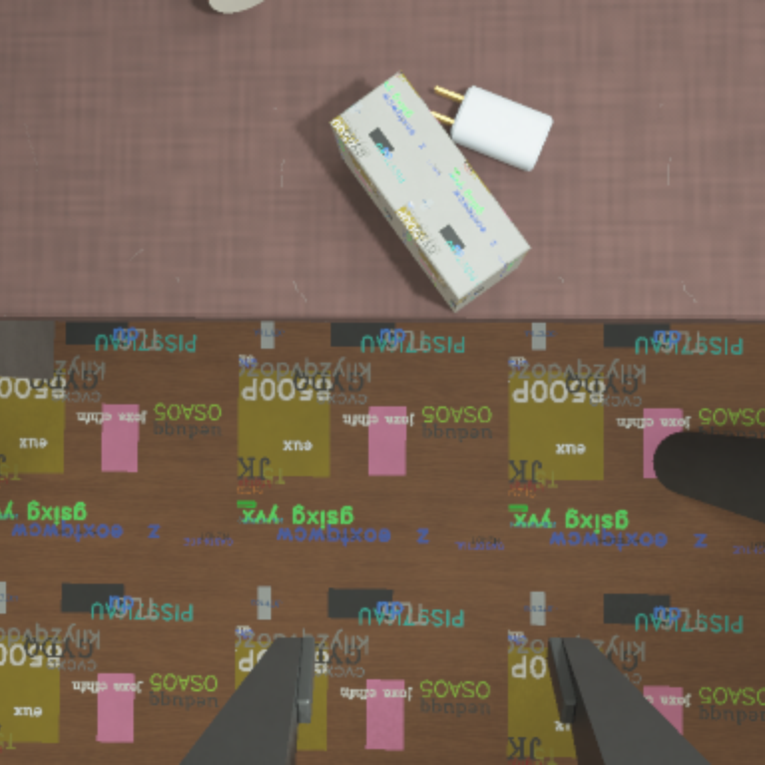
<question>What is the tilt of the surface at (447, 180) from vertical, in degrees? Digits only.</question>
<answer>90</answer>
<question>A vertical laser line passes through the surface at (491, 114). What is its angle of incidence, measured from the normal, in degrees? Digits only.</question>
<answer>1</answer>
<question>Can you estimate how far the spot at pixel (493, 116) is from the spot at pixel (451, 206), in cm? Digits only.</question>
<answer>7</answer>
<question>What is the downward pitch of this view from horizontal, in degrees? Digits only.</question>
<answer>87</answer>
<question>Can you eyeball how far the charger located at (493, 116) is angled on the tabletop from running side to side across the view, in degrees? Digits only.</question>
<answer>23</answer>
